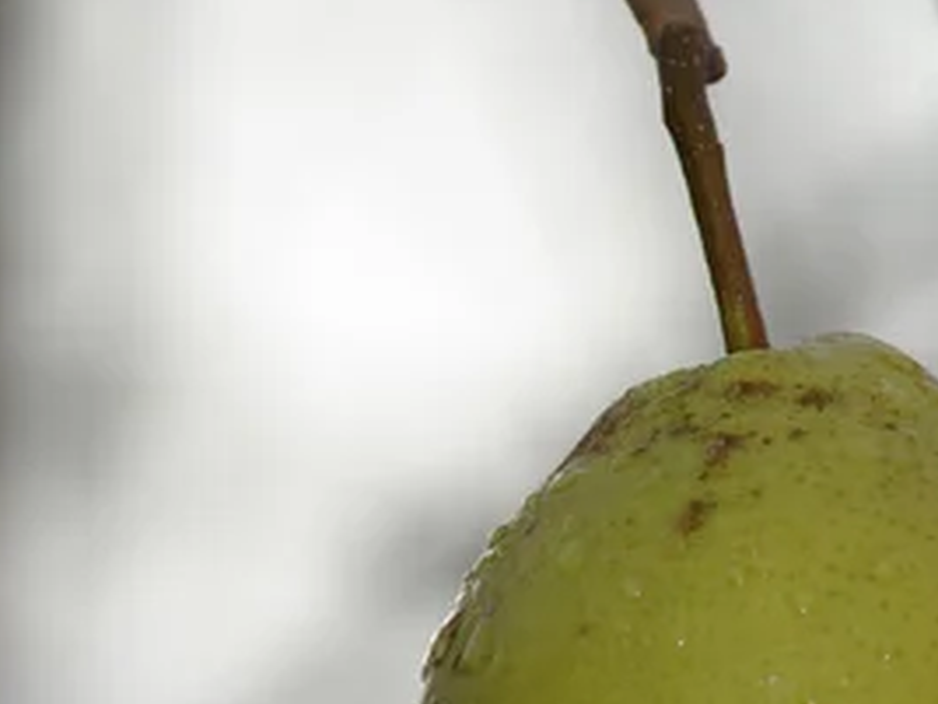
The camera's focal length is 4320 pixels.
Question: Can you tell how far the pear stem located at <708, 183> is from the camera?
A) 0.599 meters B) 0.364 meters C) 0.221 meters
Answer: B

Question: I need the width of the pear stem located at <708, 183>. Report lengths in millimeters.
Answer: 3 millimeters

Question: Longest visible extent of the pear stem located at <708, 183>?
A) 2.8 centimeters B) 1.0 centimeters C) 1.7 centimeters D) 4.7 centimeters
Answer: A

